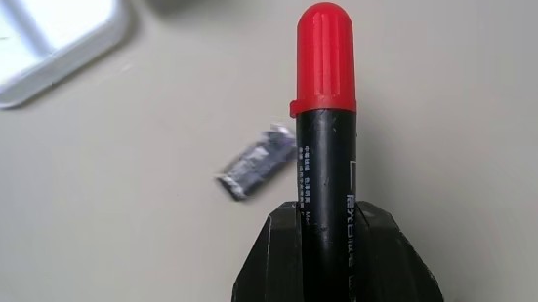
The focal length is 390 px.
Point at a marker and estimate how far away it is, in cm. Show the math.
Pixel: (324, 105)
Endpoints: (298, 189), (354, 189)
Span in pixels = 354 - 298 = 56 px
Actual span ≈ 1.6 cm
Depth = focal length * actual span / span in pixels = 390 * 1.6 / 56 = 11.1 cm
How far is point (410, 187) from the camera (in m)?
0.208
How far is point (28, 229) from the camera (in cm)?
18.8
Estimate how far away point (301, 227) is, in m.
0.104
